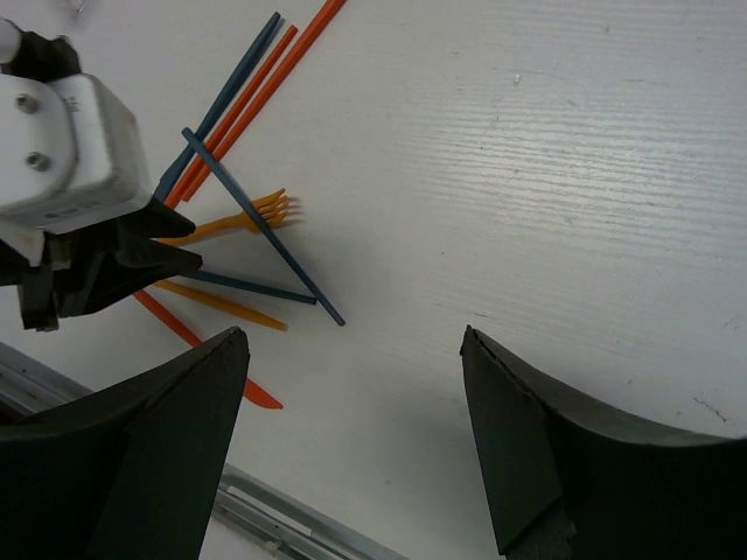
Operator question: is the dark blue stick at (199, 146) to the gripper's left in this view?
yes

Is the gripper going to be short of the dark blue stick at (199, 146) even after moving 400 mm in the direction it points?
no

